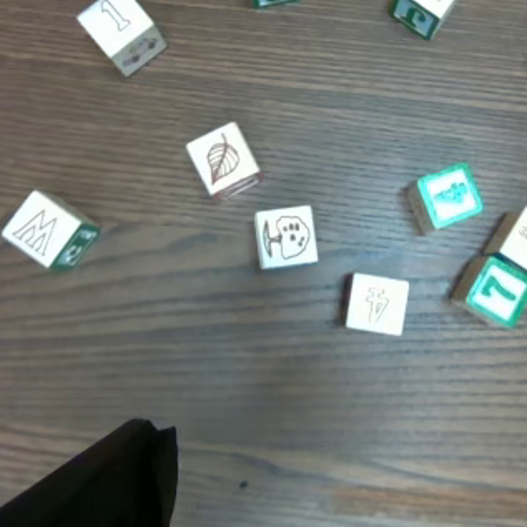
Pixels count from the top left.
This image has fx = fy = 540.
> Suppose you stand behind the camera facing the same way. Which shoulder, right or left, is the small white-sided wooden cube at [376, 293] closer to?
right
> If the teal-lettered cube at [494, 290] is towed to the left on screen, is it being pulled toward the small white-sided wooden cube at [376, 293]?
yes
